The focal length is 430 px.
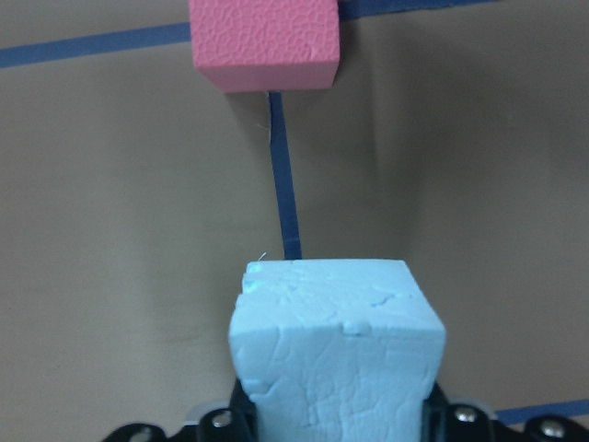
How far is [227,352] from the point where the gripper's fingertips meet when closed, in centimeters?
10.4

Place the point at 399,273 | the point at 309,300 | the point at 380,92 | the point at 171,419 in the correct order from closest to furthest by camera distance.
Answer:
the point at 309,300, the point at 399,273, the point at 380,92, the point at 171,419

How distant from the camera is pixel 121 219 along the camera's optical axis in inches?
9.41

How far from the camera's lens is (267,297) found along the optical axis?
0.129 meters

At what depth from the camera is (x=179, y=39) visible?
22.7cm

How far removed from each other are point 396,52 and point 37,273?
0.234 metres

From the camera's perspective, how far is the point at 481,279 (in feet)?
0.790

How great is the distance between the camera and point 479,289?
0.241 metres

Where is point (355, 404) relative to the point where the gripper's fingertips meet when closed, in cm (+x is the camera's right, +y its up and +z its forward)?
(0.4, 0.6, -4.0)

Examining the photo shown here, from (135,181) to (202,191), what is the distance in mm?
37

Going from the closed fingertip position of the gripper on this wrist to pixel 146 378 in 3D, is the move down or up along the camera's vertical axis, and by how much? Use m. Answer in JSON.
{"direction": "down", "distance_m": 0.034}

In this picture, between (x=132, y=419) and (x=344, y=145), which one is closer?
(x=344, y=145)

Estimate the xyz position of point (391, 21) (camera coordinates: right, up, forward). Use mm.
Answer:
(50, 106, 224)

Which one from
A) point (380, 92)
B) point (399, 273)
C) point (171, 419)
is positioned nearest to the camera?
point (399, 273)

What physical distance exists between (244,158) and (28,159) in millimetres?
119

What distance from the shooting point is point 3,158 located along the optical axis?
0.772 ft

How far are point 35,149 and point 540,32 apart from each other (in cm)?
27.9

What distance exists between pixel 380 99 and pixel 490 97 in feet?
0.192

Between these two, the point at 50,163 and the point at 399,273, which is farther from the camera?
the point at 50,163

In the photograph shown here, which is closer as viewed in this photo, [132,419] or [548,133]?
[548,133]

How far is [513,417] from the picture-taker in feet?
0.820

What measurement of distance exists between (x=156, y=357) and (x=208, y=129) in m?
0.135

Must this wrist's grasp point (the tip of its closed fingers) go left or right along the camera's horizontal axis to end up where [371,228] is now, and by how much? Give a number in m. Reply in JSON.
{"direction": "right", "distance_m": 0.029}

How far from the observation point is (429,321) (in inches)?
4.50

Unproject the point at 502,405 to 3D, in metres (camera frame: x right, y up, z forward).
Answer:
(0.121, -0.107, 0.249)

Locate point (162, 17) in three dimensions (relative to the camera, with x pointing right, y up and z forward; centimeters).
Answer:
(-7.1, 10.8, 22.6)

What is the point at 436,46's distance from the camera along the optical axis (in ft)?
0.741
